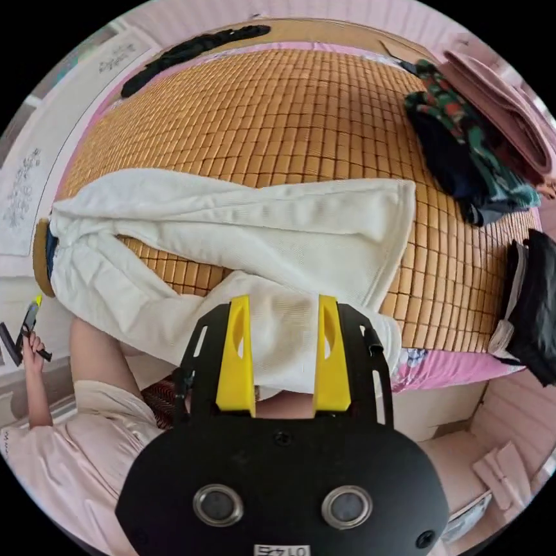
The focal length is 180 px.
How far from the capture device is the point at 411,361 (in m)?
0.29

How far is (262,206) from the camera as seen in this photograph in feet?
1.07

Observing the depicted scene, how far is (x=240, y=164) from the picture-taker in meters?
0.35

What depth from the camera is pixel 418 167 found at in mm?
301

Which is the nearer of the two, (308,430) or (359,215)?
(308,430)

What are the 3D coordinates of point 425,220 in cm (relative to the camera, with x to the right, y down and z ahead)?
(30.6, -12.8, 29.4)

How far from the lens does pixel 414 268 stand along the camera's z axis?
0.961 feet

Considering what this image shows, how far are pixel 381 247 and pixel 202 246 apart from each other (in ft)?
1.12

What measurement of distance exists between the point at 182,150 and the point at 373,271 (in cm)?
55.5

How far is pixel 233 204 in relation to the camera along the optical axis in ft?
1.08

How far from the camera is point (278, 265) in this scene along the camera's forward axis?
0.31 m

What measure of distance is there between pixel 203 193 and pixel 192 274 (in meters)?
0.17

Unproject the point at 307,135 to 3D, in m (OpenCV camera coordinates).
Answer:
(0.065, -0.327, 0.339)

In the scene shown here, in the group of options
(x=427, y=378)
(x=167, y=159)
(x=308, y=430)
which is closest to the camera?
(x=308, y=430)

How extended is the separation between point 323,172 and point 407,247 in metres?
0.22

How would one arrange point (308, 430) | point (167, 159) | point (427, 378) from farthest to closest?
1. point (167, 159)
2. point (427, 378)
3. point (308, 430)

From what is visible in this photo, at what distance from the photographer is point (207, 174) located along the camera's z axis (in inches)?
14.39

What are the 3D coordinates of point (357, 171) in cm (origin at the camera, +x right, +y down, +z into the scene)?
(16.2, -22.2, 31.8)

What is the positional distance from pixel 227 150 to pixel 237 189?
142mm

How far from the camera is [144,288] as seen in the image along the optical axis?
0.34 meters

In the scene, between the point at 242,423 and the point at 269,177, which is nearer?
the point at 242,423

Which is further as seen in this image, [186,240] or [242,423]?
[186,240]

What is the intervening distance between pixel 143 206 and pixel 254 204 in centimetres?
27.8
